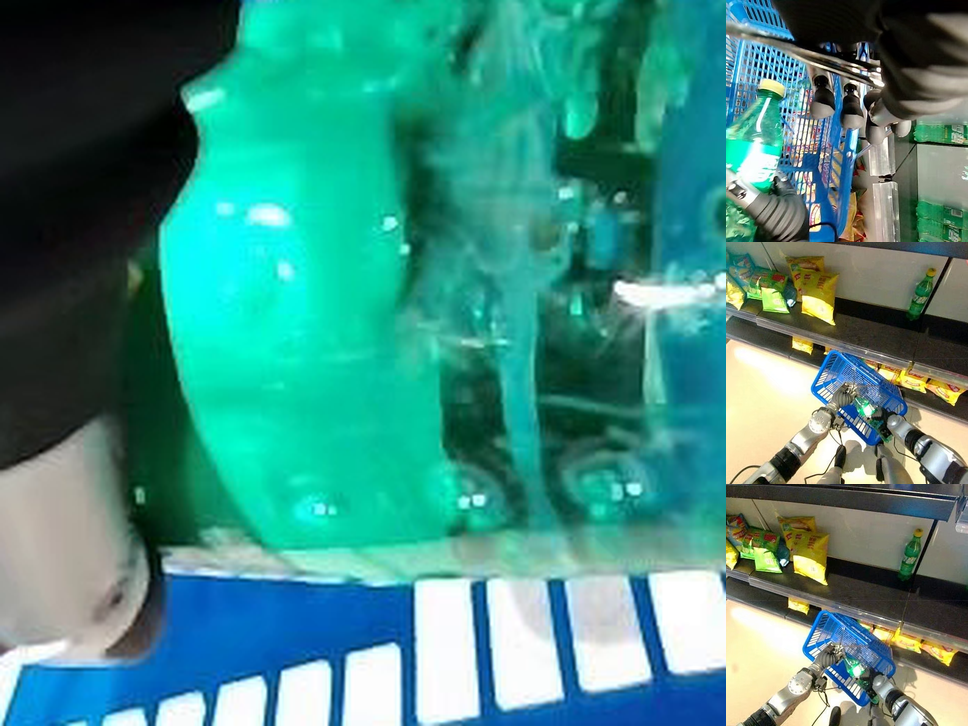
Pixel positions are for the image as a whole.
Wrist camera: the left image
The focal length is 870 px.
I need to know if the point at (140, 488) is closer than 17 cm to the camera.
yep

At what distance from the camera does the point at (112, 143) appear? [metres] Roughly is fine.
0.06 m

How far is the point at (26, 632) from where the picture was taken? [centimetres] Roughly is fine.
10 cm

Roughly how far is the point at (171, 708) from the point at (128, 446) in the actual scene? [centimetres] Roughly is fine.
15 cm

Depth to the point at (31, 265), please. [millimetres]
61 mm

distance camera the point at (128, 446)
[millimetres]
103 mm

